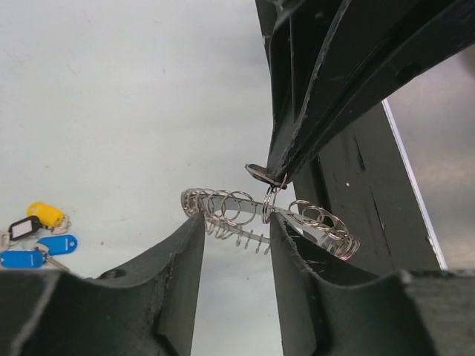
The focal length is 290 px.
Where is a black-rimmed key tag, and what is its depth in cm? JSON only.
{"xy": [28, 225], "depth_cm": 34.2}
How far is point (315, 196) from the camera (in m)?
0.38
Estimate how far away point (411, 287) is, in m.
0.03
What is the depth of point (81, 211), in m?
0.36
